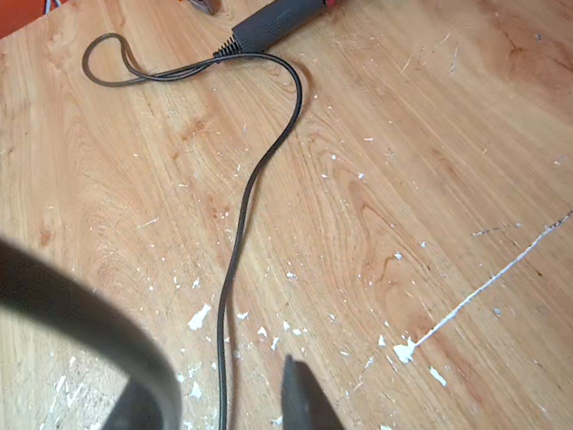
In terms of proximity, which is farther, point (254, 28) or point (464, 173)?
point (254, 28)

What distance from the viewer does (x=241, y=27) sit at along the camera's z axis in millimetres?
411

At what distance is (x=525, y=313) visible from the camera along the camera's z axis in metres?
0.301

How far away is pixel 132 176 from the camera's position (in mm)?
400

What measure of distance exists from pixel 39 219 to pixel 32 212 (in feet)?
0.052

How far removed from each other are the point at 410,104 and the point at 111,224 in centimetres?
27.9

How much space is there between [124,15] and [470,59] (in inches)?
15.82

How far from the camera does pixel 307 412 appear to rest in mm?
85

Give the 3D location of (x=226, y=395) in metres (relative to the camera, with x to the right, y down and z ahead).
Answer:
(-0.042, 0.107, 0.303)

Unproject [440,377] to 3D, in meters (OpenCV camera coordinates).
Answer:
(0.088, 0.086, 0.295)

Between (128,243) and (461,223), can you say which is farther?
(128,243)

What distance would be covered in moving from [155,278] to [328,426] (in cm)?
29.3

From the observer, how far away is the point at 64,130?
1.454 ft

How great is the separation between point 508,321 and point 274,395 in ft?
0.493

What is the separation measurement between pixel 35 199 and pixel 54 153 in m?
0.051

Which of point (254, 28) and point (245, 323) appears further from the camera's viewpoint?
point (254, 28)

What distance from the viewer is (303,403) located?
0.288 ft

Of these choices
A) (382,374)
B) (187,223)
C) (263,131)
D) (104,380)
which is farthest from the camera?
(263,131)

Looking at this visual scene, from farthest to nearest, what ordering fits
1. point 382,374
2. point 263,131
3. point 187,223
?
point 263,131, point 187,223, point 382,374

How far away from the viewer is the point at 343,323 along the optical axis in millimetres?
316

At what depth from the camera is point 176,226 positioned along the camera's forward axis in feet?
1.211

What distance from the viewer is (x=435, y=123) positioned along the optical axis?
36.6 centimetres

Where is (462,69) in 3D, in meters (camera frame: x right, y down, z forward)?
(0.147, -0.118, 0.382)
